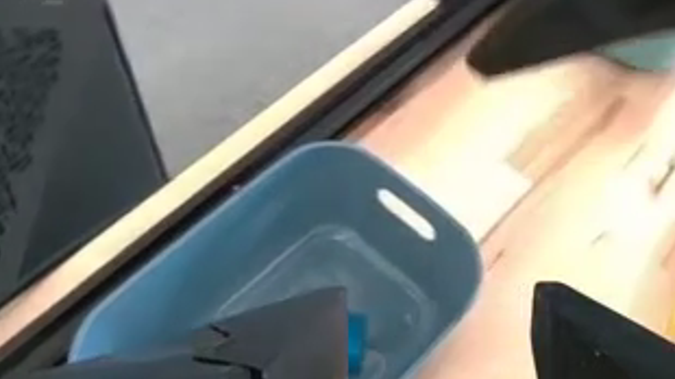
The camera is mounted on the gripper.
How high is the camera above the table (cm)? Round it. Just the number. 32
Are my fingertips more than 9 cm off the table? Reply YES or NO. YES
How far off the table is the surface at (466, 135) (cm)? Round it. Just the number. 0
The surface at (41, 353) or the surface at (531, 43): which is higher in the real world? surface at (531, 43)
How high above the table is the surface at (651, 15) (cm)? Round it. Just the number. 19
